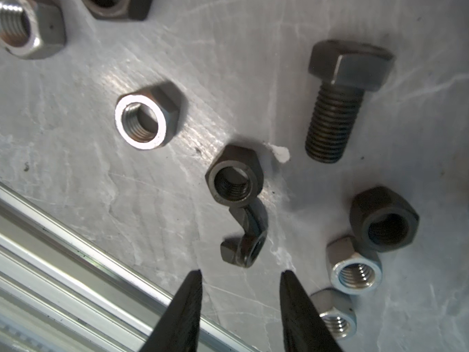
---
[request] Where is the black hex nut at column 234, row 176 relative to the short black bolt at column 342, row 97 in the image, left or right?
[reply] left
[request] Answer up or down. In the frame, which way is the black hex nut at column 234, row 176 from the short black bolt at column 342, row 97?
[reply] down
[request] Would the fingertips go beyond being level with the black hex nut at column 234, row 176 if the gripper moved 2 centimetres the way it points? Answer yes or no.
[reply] no
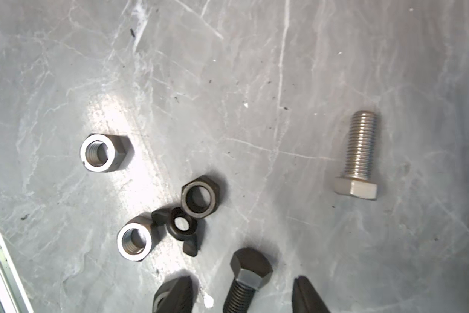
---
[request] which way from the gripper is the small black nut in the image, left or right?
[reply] left
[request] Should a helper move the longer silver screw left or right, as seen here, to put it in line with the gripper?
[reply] left
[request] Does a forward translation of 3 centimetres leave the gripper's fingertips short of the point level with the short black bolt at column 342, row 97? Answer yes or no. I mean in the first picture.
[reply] no
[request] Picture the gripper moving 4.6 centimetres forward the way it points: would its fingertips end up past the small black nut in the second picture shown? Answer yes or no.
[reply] no
